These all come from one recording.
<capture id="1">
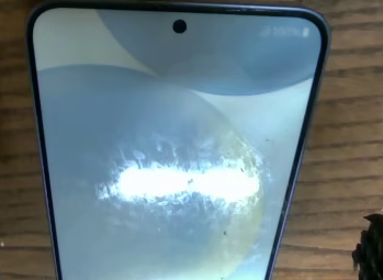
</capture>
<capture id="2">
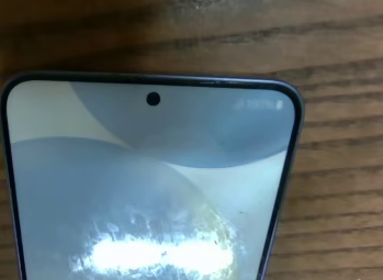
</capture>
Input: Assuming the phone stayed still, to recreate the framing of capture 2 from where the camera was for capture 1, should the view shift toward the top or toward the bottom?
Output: Toward the top.
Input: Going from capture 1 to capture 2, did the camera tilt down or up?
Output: Up.
